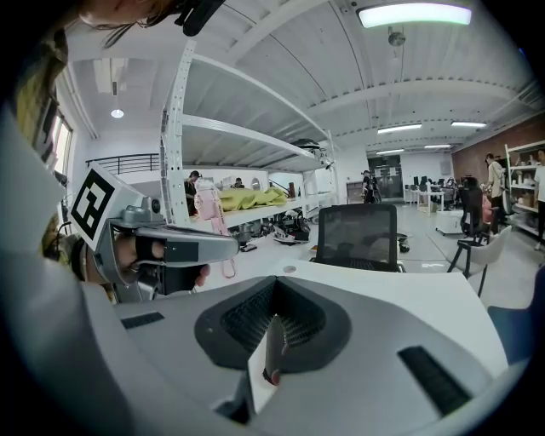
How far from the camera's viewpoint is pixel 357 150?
4.22 meters

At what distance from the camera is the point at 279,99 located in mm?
832

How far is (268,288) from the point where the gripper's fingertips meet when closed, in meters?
0.01

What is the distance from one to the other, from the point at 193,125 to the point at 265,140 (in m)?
0.40

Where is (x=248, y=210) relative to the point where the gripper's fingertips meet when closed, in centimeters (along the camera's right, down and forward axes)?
(-13.1, -7.0, 52.3)

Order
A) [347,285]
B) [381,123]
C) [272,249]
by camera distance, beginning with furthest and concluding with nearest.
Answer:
[381,123] > [272,249] > [347,285]

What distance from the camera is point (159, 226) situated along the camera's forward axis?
11.0 cm

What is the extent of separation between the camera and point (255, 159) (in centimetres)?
119.4

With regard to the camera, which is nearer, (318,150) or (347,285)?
(347,285)

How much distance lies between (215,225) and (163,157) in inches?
12.01

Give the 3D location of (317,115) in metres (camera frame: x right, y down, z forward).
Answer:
(0.989, -2.372, 2.555)

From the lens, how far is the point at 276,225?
4.235ft

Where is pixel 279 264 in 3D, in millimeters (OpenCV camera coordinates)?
(19, 243, 596)

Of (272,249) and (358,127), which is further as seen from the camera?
(358,127)

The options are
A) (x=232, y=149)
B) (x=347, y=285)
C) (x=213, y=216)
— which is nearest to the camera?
(x=347, y=285)

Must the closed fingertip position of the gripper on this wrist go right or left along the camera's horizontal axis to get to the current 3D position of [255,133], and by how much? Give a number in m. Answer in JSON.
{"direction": "left", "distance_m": 0.104}

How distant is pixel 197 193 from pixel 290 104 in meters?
1.07

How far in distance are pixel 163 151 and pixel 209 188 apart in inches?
8.74

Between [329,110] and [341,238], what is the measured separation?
270.5cm

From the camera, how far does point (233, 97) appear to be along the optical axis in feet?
2.43

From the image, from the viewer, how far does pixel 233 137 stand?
1.954ft

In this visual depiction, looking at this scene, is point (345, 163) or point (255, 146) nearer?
point (255, 146)

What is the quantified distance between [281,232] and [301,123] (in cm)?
122.9

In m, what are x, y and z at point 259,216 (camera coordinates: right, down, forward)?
(-0.085, 0.013, 0.652)

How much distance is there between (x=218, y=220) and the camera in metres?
0.48

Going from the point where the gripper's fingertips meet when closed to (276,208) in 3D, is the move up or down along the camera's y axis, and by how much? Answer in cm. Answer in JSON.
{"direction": "up", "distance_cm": 8.9}

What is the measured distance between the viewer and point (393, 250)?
55.3 centimetres
